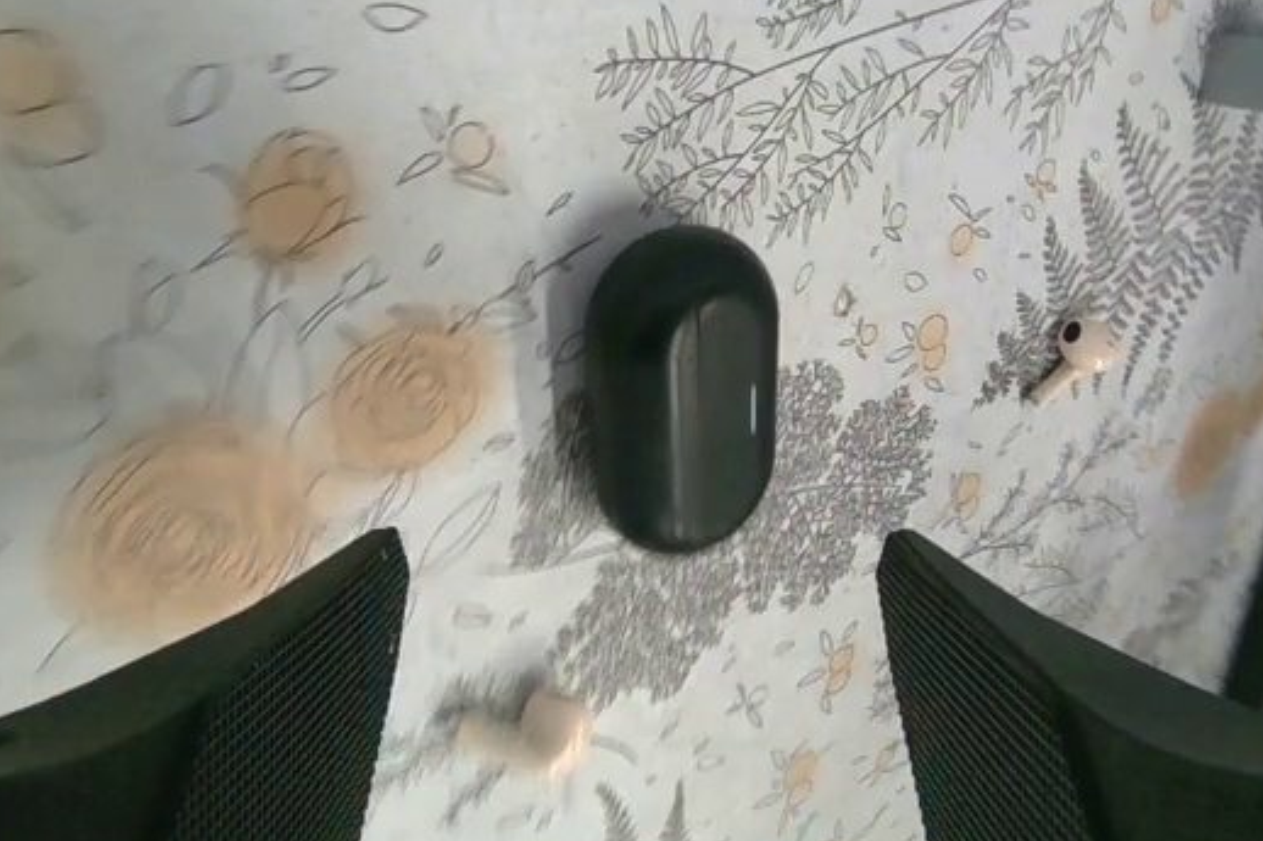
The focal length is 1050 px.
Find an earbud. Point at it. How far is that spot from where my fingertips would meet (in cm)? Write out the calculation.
Where the fingertips would meet: pixel (647, 543), depth ≈ 14.9 cm
Earbud: pixel (540, 752), depth ≈ 21.7 cm
Forward = object depth − fingertip depth = 21.7 − 14.9 = 6.8 cm
Right of the fingertips ≈ -2.3 cm
Down from the fingertips ≈ 5.2 cm
Total distance = √(forward² + right² + down²) = √(6.8² + (-2.3)² + 5.2²) = 8.9 cm
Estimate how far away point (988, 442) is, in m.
0.300
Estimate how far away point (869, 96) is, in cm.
22.1
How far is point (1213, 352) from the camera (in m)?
0.372
